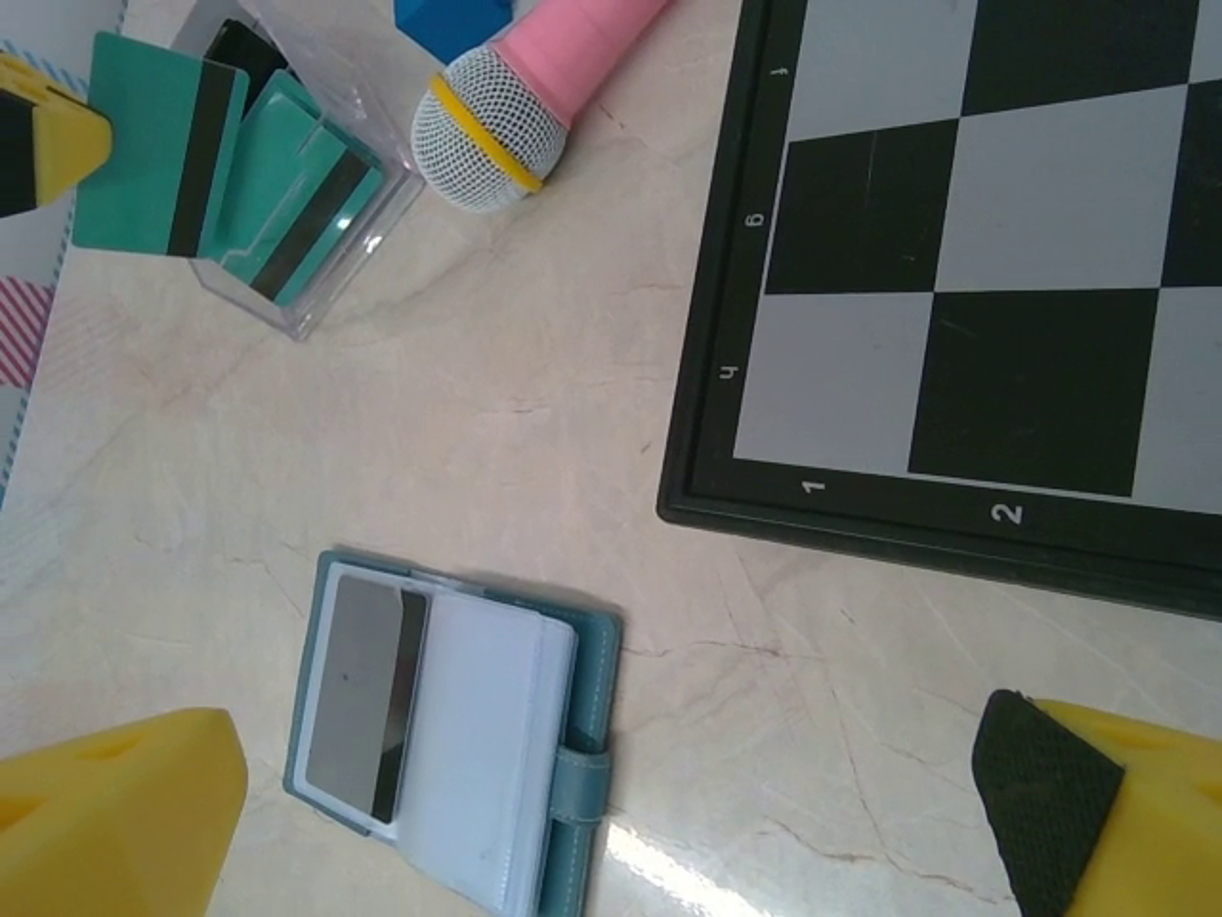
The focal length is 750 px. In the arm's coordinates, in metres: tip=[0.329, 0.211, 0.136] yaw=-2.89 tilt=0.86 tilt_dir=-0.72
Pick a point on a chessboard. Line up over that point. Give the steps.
Chessboard: at (951, 352)
Going straight down, the gripper lands at: (877, 681)
Gap right in the image ≈ 0.032 m
Gap up in the image ≈ 0.070 m
Image right, in the arm's axes = (cos(yaw), sin(yaw)) = (cos(-2.89), sin(-2.89)) = (-0.969, -0.249)
Image up, in the arm's axes = (-sin(yaw), cos(yaw)) = (0.249, -0.969)
Move = gap right × image right + gap up × image up = 0.032 × (-0.969, -0.249) + 0.070 × (0.249, -0.969) = (-0.014, -0.076) m
Target = tip + move = (0.329, 0.211) + (-0.014, -0.076) = (0.315, 0.135) m
Length of the move = √((-0.014)² + (-0.076)²) = 0.077 m
Lined up to begin with (within 0.02 m)? 0.077 ≥ 0.02, so no
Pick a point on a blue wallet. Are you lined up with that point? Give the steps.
Blue wallet: at (451, 711)
Going straight down, the gripper lands at: (877, 681)
Gap right in the image ≈ -0.144 m
Gap up in the image ≈ -0.014 m
Image right, in the arm's axes = (cos(yaw), sin(yaw)) = (cos(-2.89), sin(-2.89)) = (-0.969, -0.249)
Image up, in the arm's axes = (-sin(yaw), cos(yaw)) = (0.249, -0.969)
Move = gap right × image right + gap up × image up = -0.144 × (-0.969, -0.249) + (-0.014) × (0.249, -0.969) = (0.136, 0.049) m
Target = tip + move = (0.329, 0.211) + (0.136, 0.049) = (0.465, 0.260) m
Length of the move = √(0.136² + 0.049²) = 0.145 m
Lined up (within 0.02 m)? 0.145 ≥ 0.02, so no
